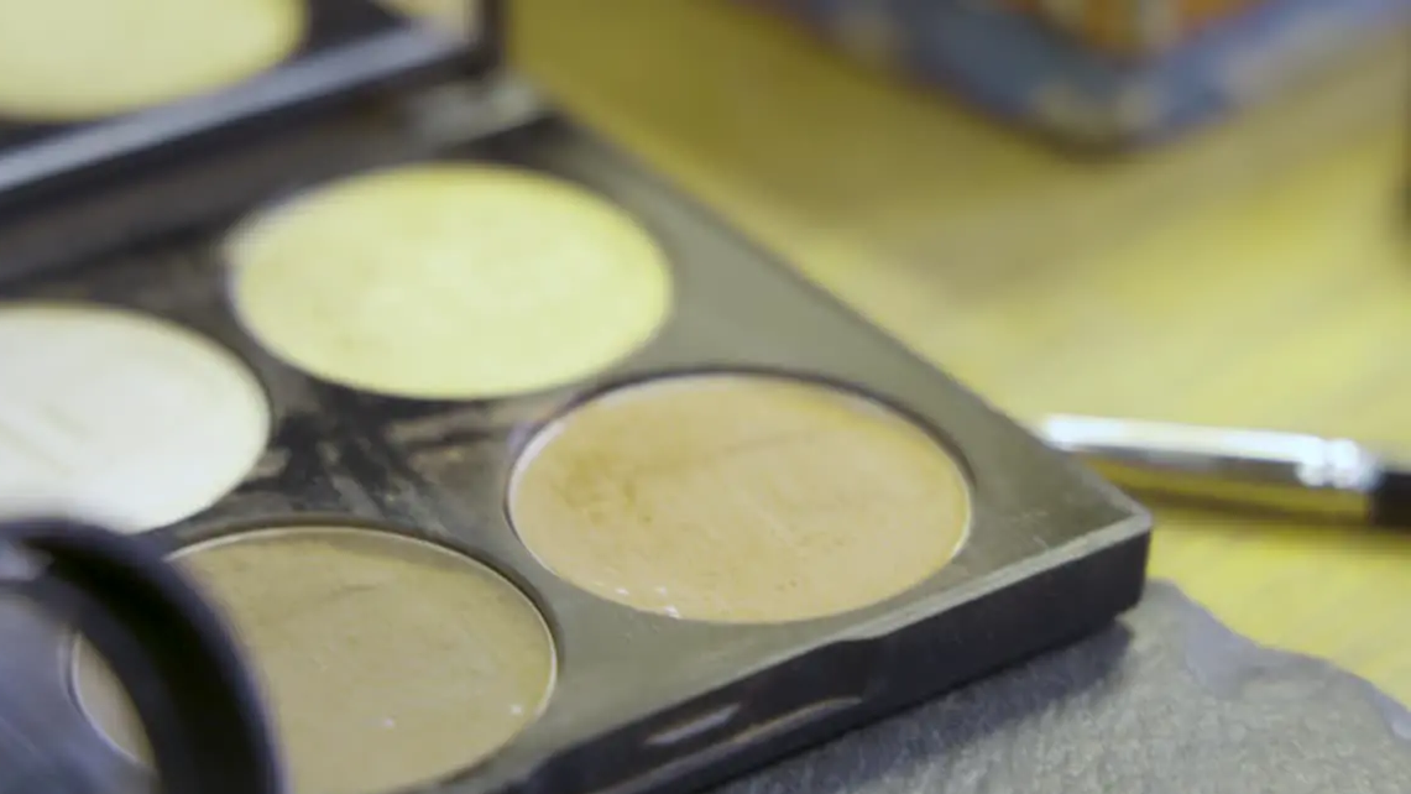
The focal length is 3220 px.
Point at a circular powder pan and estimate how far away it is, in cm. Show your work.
Position in the image: (362, 654)
Endpoints: (77, 646), (552, 674)
Span in pixels = √((552 − 77)² + (674 − 646)²) = 476 px
True span ≈ 3.0 cm
Depth = focal length × true span / span in pixels = 3220 × 3.0 / 476 = 20.3 cm
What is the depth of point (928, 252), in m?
0.268
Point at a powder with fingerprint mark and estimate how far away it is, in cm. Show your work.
Position in the image: (740, 497)
Endpoints: (510, 495), (968, 507)
Span in pixels = √((968 − 510)² + (507 − 495)²) = 458 px
True span ≈ 3.0 cm
Depth = focal length × true span / span in pixels = 3220 × 3.0 / 458 = 21.1 cm
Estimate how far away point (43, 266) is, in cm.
23.2
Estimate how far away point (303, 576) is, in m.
0.206
